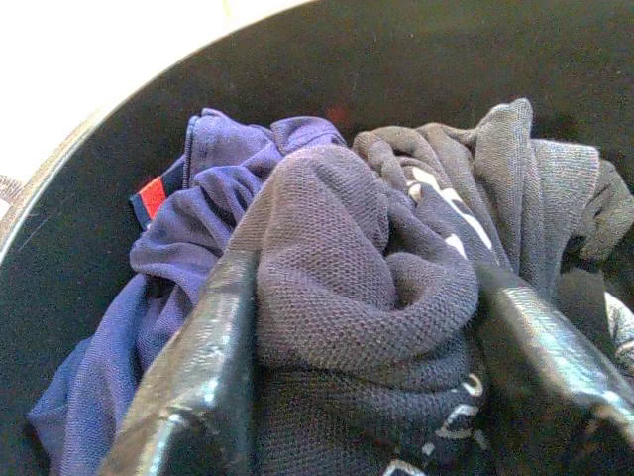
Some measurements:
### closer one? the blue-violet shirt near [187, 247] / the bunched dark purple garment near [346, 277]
bunched dark purple garment

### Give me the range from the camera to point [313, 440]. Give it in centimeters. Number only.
7.1

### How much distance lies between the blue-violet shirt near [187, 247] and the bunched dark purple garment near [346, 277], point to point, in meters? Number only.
0.103

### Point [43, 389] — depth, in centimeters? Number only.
14.8

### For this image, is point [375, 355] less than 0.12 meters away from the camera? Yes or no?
Yes.

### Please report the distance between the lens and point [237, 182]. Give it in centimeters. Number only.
16.7

